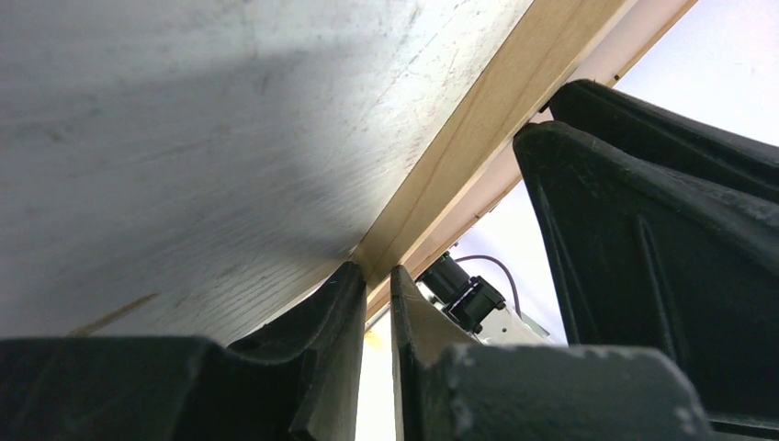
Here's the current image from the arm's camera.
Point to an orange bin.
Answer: I can't spot any orange bin.
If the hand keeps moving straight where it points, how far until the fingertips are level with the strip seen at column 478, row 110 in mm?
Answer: About 7 millimetres
